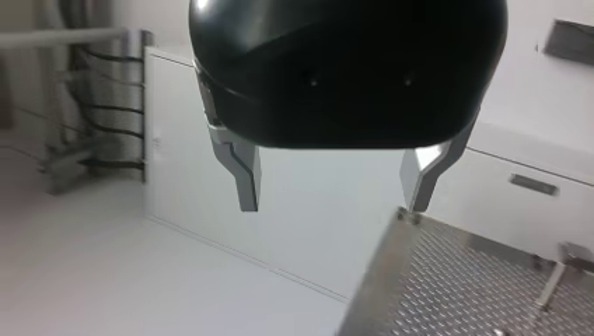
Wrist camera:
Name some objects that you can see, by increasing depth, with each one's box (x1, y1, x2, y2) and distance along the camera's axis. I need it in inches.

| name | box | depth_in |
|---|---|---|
| metal bracket | [537, 242, 594, 309] | 22.0 |
| perforated metal platform | [339, 213, 594, 336] | 25.7 |
| white cabinet | [427, 150, 594, 259] | 47.7 |
| white metal frame | [0, 28, 127, 49] | 57.1 |
| white cabinet | [147, 48, 403, 298] | 57.8 |

